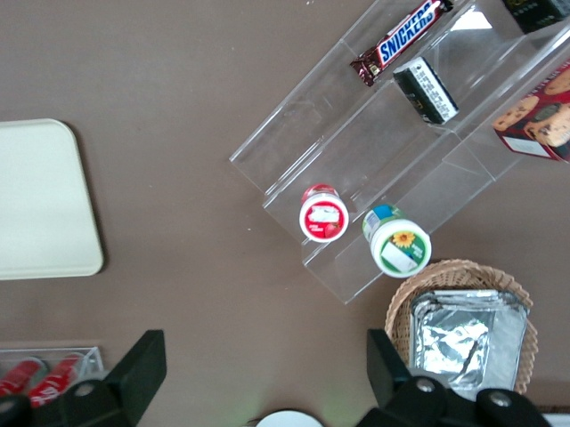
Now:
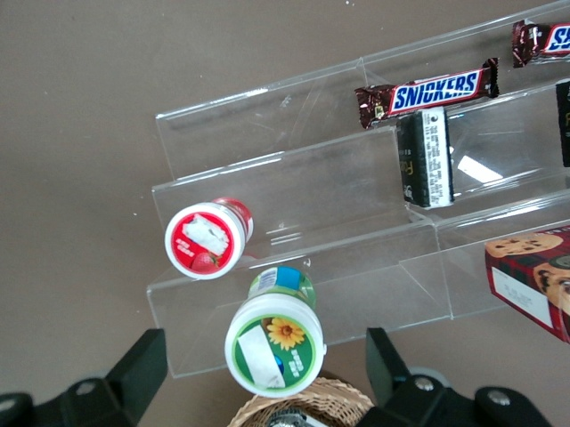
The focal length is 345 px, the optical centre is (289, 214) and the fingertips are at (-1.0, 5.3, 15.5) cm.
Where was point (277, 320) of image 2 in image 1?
[396, 235]
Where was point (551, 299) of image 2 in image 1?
[540, 142]
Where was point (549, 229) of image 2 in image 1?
[529, 92]
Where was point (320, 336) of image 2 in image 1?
[422, 231]
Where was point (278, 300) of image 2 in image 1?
[389, 225]
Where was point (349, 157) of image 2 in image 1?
[373, 115]
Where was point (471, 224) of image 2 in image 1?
[478, 115]
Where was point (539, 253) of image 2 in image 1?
[525, 116]
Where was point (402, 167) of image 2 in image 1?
[413, 104]
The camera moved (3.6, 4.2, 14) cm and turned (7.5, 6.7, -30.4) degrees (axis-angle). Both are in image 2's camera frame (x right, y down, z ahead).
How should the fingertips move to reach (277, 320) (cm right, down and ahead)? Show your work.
Match in image 1: (396, 235)
Lens distortion: small
Corrected for the turn = (396, 235) rotated by (-7.5, -6.7, 30.4) degrees = (320, 319)
Parallax in x = 320 - 277 = 43 px
Pixels from centre = 320 - 289 = 31 px
Depth = (focal length · move right - pixels from centre · move ahead) / parallax = (345 · 3.6 - 31 · 14) / 43 = (1242 - 434) / 43 = 808 / 43 = 18.8 cm
Right of the camera = (x - centre x) · depth / focal length = (277 - 289) · 18.8 / 345 = -0.7 cm
Down from the camera = (y - centre y) · depth / focal length = (320 - 214) · 18.8 / 345 = 5.8 cm
Offset = (right, down, depth) - fingertips = (-0.7, 5.8, 18.8) - (-1.0, 5.3, 15.5) = (0.3, 0.5, 3.3) cm
Would the fingertips close on that exact spot? no
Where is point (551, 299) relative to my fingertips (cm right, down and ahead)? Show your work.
Match in image 1: (540, 142)
Lens distortion: small
Corrected for the turn = (540, 142) rotated by (-7.5, -6.7, 30.4) degrees = (476, 306)
Parallax in x = 476 - 551 = -75 px
Pixels from centre = 476 - 289 = 187 px
Depth = (focal length · move right - pixels from centre · move ahead) / parallax = (345 · 3.6 - 187 · 14) / (-75) = (1242 - 2618) / (-75) = -1376 / (-75) = 18.3 cm
Right of the camera ≈ 14.1 cm
Down from the camera ≈ 4.6 cm
Offset = (right, down, depth) - fingertips = (14.1, 4.6, 18.3) - (-1.0, 5.3, 15.5) = (15.1, -0.7, 2.8) cm
Would the fingertips close on that exact spot? no
